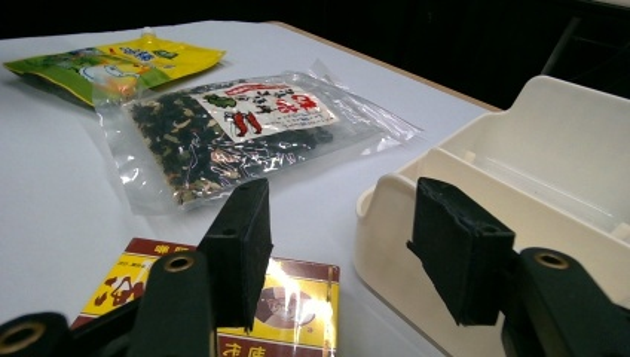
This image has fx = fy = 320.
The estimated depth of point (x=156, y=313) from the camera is 5.4 cm.
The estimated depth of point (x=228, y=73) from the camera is 43.4 cm.
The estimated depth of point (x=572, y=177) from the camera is 28.2 cm.
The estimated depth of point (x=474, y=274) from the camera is 7.2 cm.
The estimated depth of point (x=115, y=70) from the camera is 36.0 cm.
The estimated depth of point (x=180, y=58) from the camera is 43.7 cm.
